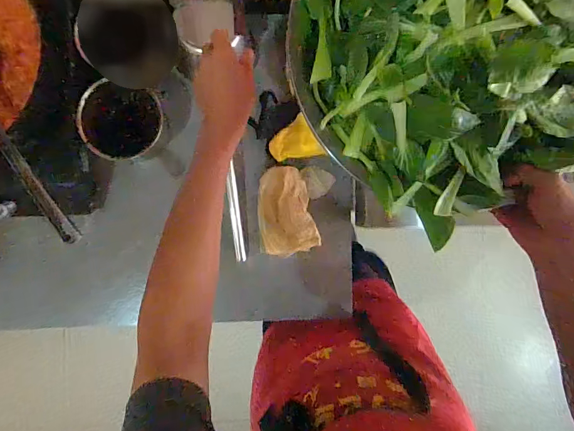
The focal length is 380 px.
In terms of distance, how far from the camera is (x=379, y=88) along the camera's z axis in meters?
0.369

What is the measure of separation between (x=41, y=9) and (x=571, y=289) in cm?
78.4

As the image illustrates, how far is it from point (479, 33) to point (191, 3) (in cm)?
47.8

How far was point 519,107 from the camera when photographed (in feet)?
1.150

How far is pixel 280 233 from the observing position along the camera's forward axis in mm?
730

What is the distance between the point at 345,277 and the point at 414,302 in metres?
0.170

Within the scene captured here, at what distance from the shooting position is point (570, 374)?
39.5 centimetres

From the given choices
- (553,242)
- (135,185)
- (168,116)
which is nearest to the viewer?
(553,242)

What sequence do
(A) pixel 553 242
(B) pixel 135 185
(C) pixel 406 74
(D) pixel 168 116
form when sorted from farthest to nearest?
(B) pixel 135 185, (D) pixel 168 116, (A) pixel 553 242, (C) pixel 406 74

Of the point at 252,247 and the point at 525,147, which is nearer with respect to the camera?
the point at 525,147

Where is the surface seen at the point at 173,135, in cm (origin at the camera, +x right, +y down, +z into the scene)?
(-21.4, -15.2, 72.2)

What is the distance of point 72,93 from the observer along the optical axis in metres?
0.639

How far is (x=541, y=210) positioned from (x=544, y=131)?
0.268ft

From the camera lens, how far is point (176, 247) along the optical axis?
410 millimetres

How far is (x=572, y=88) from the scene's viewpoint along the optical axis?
370mm

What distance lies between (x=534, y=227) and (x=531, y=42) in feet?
0.613

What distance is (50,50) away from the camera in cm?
60.2

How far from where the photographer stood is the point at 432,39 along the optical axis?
342mm

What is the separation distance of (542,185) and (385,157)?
0.544 ft

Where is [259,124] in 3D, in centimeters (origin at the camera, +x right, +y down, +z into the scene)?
(-5.3, -17.3, 73.1)

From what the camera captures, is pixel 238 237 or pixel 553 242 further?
pixel 238 237

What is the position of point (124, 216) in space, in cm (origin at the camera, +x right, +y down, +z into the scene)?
(-36.7, 0.2, 86.2)

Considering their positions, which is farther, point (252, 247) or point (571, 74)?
point (252, 247)
